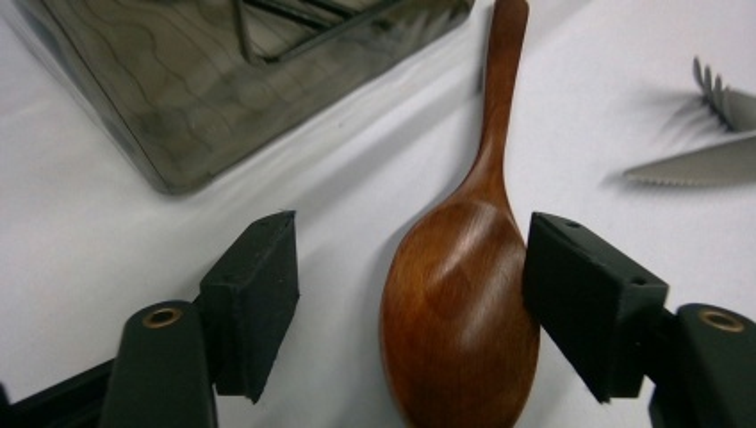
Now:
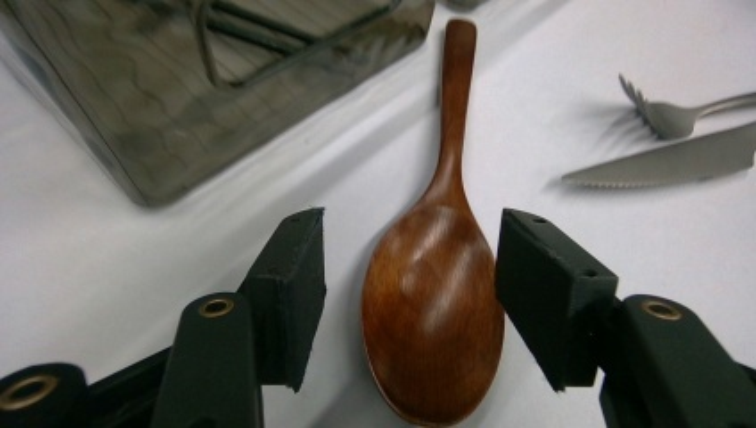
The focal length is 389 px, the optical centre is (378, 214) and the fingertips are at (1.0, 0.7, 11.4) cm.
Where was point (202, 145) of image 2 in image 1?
[229, 127]
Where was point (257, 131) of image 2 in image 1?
[289, 112]
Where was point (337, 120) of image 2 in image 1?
[375, 102]
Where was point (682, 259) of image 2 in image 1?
out of view
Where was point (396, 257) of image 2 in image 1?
[423, 254]
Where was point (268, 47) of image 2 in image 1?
[299, 20]
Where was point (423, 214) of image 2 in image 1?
[457, 209]
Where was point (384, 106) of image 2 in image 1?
[424, 87]
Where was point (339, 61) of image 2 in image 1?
[378, 37]
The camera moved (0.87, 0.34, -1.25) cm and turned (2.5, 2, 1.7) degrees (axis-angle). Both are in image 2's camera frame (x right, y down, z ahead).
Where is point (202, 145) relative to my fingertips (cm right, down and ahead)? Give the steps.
In image 1: (229, 127)
Lens distortion: small
Corrected for the turn = (229, 127) rotated by (-2.5, -2, -1.7) degrees = (212, 148)
Parallax in x = 212 − 202 = 10 px
Pixels from centre = 212 − 378 = -166 px
Depth = (focal length × move right − pixels from centre × move ahead) / parallax = (389 × 0.87 − (-166) × (-1.25)) / 10 = (338.43 − 207.5) / 10 = 130.93 / 10 = 13.1 cm
Right of the camera = (x − centre x) × depth / focal length = (202 − 378) × 13.1 / 389 = -5.9 cm
Down from the camera = (y − centre y) × depth / focal length = (145 − 214) × 13.1 / 389 = -2.3 cm
From the fingertips = (right, down, depth) − fingertips = (-5.9, -2.3, 13.1) − (1.0, 0.7, 11.4) = (-6.9, -3.0, 1.7) cm
Between the fingers? no
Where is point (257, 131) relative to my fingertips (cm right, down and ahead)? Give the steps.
In image 1: (289, 112)
Lens distortion: small
Corrected for the turn = (289, 112) rotated by (-2.5, -2, -1.7) degrees = (273, 132)
Parallax in x = 273 − 257 = 16 px
Pixels from centre = 273 − 378 = -105 px
Depth = (focal length × move right − pixels from centre × move ahead) / parallax = (389 × 0.87 − (-105) × (-1.25)) / 16 = (338.43 − 131.25) / 16 = 207.18 / 16 = 12.9 cm
Right of the camera = (x − centre x) × depth / focal length = (257 − 378) × 12.9 / 389 = -4.0 cm
Down from the camera = (y − centre y) × depth / focal length = (131 − 214) × 12.9 / 389 = -2.8 cm
From the fingertips = (right, down, depth) − fingertips = (-4.0, -2.8, 12.9) − (1.0, 0.7, 11.4) = (-5.0, -3.5, 1.5) cm
Between the fingers? no
